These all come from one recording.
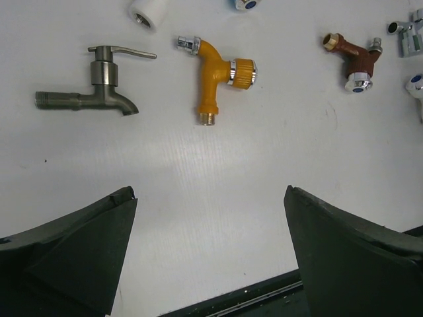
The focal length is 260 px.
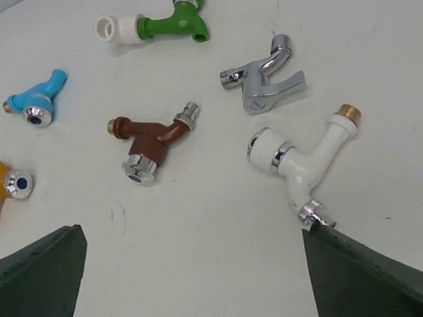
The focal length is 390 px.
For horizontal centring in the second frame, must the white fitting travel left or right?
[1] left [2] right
2
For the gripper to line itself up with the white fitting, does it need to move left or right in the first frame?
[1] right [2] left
2
